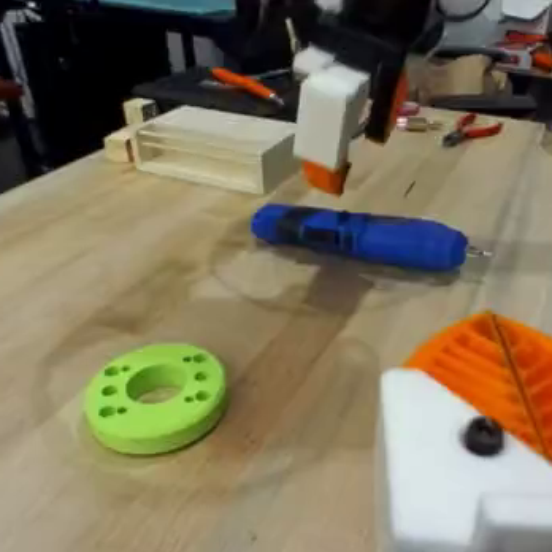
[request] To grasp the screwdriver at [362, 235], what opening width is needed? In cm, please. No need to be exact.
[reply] 4 centimeters
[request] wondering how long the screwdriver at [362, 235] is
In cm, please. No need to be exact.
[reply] 21 centimeters
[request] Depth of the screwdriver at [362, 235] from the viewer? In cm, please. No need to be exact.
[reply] 52 centimeters
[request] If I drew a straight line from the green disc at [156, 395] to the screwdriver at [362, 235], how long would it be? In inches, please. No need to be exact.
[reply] 9 inches
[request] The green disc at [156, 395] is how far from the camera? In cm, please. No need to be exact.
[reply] 39 centimeters
